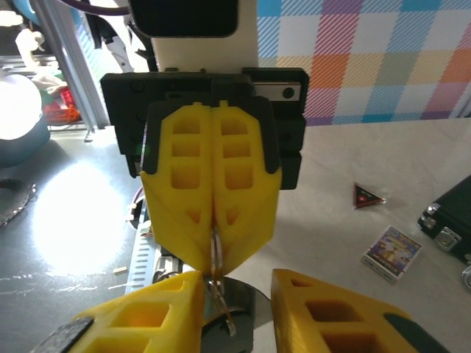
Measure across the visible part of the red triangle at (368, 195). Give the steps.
True size ≈ 4.9 cm
Edges: (353, 195), (378, 195)
Apparent size = 378 - 353 = 25 px
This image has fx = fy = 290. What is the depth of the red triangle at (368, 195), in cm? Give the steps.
Distance = focal length × true size / apparent size = 290 × 4.9 / 25 = 56.8 cm
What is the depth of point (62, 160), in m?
0.67
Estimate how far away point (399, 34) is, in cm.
65.9
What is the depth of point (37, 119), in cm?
62.6
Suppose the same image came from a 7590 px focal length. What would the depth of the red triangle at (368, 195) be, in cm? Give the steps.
Distance = focal length × true size / apparent size = 7590 × 4.9 / 25 = 1487.6 cm
